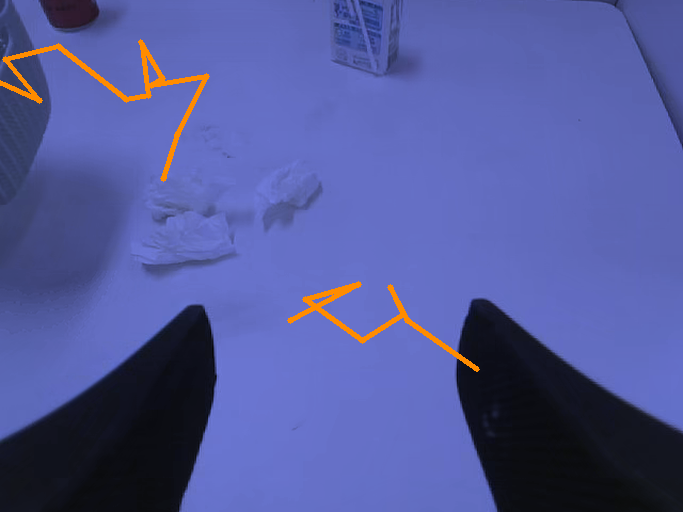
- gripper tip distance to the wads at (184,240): 11 in
